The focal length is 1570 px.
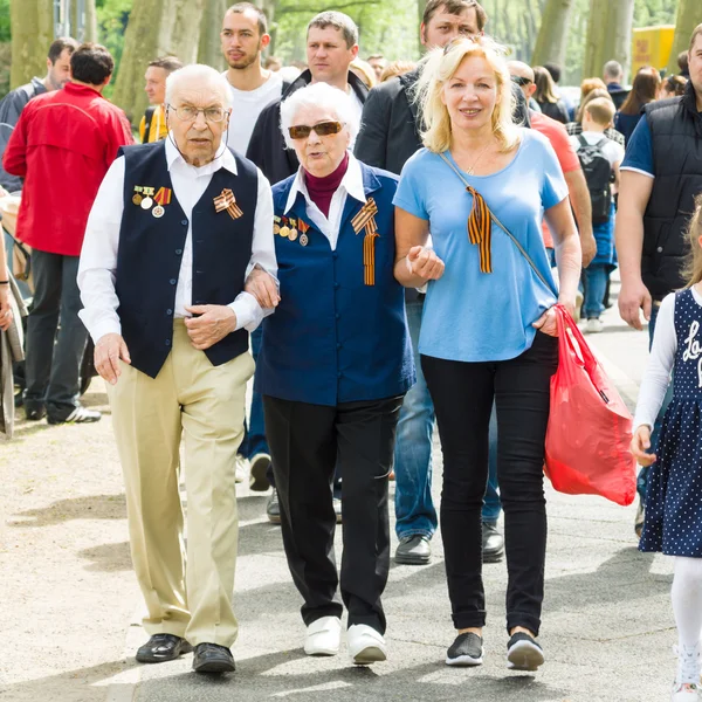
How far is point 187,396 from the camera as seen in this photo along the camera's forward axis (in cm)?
541

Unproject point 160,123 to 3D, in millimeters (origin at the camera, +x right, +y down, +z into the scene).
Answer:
(-1319, -1579, 10875)

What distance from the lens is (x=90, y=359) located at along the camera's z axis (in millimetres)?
11195

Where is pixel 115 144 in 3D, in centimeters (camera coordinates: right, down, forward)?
(-160, -140, 1066)

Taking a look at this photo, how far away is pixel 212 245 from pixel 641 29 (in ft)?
114

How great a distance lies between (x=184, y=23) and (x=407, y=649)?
19665 millimetres

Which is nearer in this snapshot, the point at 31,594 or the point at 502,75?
the point at 502,75

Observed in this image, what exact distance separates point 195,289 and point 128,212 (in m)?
0.35

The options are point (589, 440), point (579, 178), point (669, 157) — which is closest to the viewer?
point (589, 440)

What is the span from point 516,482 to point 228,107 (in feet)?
5.34

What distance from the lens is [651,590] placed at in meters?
6.32

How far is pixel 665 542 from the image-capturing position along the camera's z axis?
4898mm

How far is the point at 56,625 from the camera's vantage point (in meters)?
6.07

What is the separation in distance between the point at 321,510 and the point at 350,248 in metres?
0.95

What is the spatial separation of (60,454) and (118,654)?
407 centimetres

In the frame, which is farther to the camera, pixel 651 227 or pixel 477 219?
pixel 651 227

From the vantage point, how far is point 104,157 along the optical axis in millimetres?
10703

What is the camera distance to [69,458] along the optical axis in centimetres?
950

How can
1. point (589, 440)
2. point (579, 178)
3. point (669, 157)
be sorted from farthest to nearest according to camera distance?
point (579, 178)
point (669, 157)
point (589, 440)

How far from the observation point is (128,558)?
716 cm

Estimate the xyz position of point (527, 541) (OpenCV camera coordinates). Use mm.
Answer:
(592, 639, 5270)

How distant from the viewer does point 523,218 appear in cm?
532

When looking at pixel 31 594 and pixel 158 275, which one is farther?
pixel 31 594
